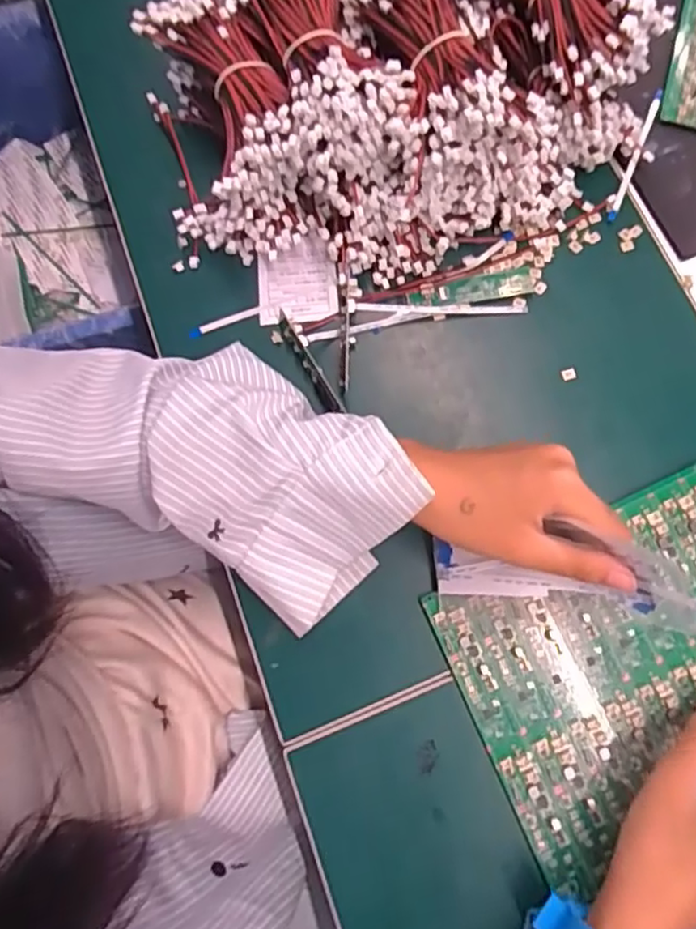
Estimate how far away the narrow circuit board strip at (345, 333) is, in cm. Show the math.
Edges: (347, 276), (343, 407)
True size ≈ 8.8 cm
Size in the image = √((347 − 343)² + (407 − 276)²) = 131 px
Focal length ≈ 640 px
Distance from the camera = focal length × true size / size in the image = 640 × 8.8 / 131 = 43.0 cm
